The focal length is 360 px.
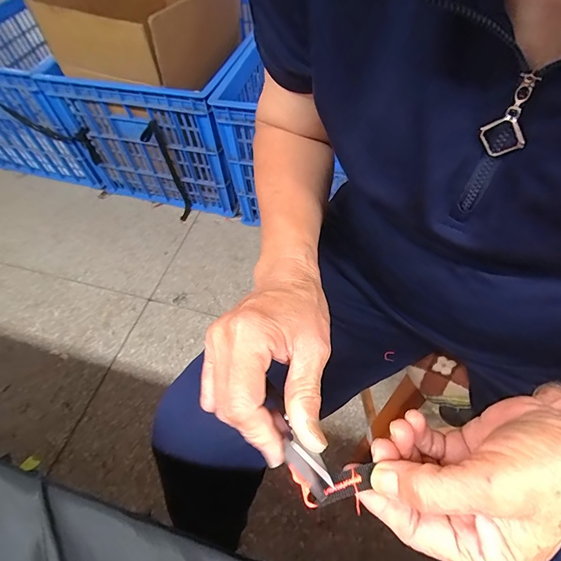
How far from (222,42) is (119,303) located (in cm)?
96.5

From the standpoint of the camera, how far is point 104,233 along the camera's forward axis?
1.355 metres

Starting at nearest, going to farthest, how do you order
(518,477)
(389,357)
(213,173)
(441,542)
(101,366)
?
(518,477), (441,542), (389,357), (101,366), (213,173)

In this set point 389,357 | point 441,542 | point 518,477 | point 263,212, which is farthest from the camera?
point 389,357

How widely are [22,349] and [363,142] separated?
4.092ft

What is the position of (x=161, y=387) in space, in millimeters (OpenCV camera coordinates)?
(-345, 309, 1032)

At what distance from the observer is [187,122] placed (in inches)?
42.72

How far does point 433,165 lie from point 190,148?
1.083 metres

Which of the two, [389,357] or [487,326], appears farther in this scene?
[389,357]

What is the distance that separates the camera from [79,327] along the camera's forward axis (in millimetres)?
1142

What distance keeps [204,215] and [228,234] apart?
0.472 feet

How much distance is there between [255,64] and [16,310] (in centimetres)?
111.3

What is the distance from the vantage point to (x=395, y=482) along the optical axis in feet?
0.600

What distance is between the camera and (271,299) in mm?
224

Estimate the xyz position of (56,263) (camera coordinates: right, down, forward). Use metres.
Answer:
(-0.802, -0.060, 1.275)

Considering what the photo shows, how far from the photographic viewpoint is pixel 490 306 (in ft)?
0.926

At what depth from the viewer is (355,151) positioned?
0.244 m

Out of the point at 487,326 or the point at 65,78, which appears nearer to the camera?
the point at 487,326

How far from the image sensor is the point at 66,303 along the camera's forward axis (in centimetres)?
119.4

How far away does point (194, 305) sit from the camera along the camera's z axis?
3.816 feet

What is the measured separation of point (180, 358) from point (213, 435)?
2.472ft

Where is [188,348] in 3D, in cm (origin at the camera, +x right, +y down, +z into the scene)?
(-28.0, 20.7, 108.3)

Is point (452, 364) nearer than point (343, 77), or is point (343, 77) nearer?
point (343, 77)
